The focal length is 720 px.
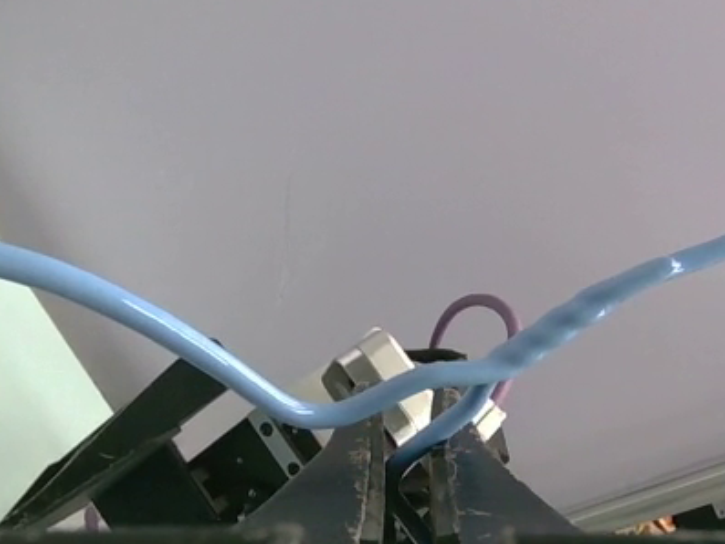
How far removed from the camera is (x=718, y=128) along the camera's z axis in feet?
1.953

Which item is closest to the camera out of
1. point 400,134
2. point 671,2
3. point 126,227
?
point 671,2

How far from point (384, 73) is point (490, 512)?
613 mm

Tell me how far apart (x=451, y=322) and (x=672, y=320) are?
0.699ft

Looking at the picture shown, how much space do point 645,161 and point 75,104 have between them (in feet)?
1.827

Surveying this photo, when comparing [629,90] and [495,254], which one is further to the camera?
[495,254]

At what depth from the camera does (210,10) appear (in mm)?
685

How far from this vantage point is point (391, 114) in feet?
2.191

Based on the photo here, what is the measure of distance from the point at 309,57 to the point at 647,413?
47.4 cm

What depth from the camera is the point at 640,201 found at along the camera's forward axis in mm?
630

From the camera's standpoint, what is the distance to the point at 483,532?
7.4cm

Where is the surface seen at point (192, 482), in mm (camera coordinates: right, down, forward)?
(-73, 91, 307)

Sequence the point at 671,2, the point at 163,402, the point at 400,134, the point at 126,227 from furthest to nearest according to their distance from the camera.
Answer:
the point at 126,227 > the point at 400,134 > the point at 671,2 > the point at 163,402

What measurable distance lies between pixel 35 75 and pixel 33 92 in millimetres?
17

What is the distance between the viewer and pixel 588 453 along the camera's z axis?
2.344ft

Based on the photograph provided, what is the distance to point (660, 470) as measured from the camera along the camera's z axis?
0.699 meters

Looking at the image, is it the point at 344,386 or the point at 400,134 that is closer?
the point at 344,386

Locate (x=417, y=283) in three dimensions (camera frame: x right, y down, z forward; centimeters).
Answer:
(5.6, 1.3, 71.2)

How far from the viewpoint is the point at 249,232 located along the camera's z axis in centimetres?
74.4

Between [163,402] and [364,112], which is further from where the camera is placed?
[364,112]

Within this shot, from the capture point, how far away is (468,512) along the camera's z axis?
0.267ft

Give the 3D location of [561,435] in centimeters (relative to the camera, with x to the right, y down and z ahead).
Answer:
(20.7, 17.0, 71.7)

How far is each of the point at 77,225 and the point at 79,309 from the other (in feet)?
0.317
